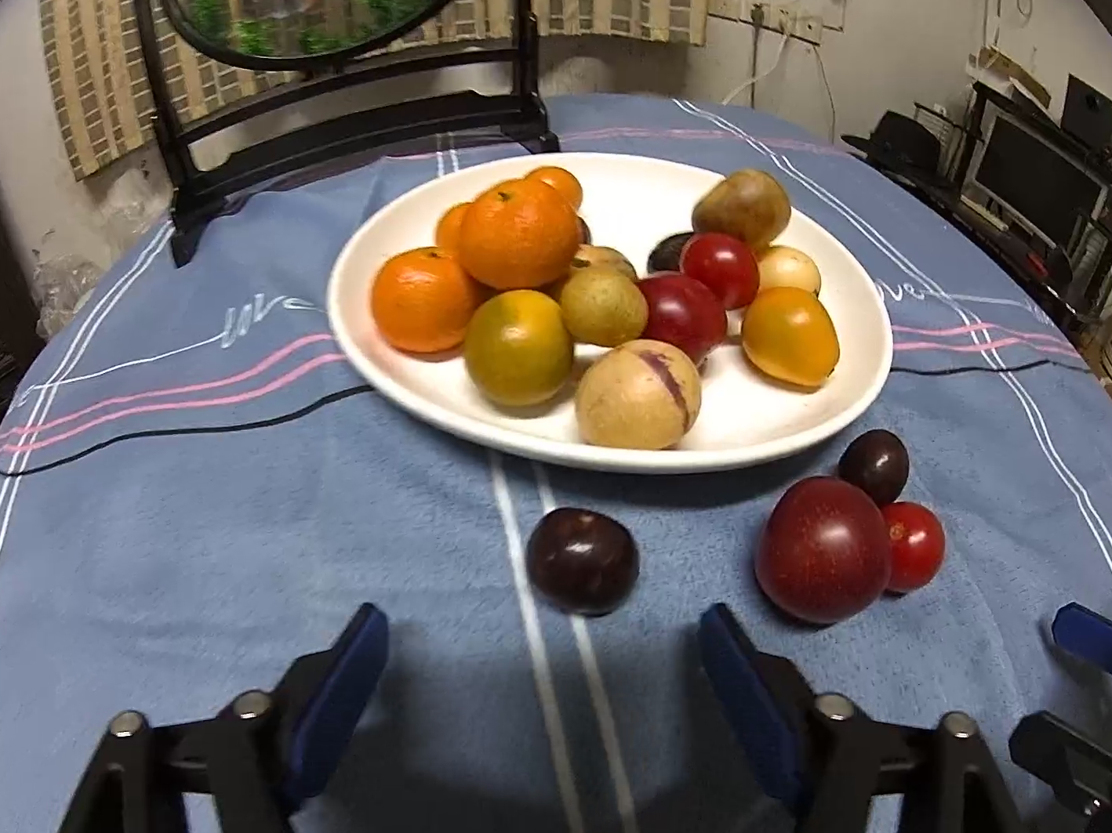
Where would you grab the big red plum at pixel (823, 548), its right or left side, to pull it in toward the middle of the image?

Left.

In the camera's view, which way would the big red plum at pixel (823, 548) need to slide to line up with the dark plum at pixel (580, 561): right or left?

Left.

